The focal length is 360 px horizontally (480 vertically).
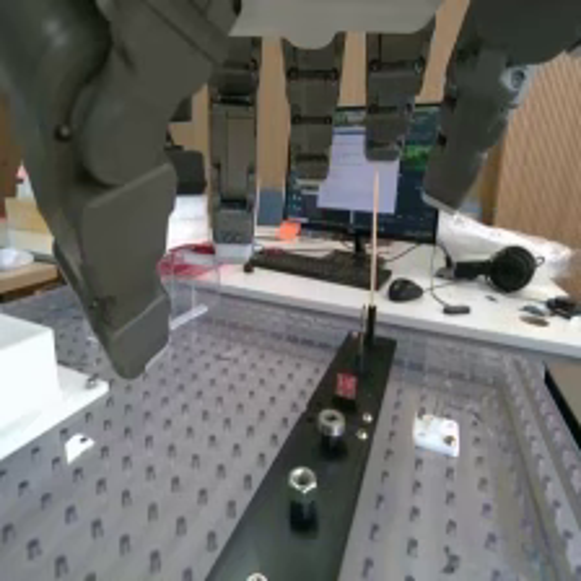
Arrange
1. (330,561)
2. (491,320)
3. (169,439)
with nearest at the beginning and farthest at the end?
(330,561), (169,439), (491,320)

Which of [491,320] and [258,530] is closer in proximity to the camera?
[258,530]

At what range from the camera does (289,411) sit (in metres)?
0.358

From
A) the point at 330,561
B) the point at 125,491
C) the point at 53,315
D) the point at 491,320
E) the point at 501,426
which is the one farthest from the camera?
the point at 491,320

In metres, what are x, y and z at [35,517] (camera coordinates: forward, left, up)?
(0.239, 0.176, -0.117)

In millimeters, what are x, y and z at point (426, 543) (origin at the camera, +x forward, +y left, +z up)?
(234, -88, -127)

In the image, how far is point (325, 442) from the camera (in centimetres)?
30.4

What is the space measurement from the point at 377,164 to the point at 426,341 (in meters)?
0.736

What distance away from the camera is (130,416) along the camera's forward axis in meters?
0.338

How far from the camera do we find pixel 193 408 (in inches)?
13.93

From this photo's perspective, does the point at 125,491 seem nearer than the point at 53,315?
Yes

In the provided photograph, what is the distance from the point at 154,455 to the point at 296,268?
0.823 meters

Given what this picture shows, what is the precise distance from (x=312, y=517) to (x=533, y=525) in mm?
157

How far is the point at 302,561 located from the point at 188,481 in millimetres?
106

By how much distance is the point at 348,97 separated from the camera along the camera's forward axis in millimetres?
2792

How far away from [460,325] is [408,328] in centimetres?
11.1

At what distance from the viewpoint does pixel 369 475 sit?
0.935 ft

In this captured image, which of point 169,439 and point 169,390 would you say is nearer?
point 169,439

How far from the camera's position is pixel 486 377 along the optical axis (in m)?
0.431

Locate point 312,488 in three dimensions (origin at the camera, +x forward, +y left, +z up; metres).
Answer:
(0.239, -0.012, -0.101)

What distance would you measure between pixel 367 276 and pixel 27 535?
0.910 m

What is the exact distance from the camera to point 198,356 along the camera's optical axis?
1.469ft

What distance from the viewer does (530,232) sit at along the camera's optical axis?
2.328 metres
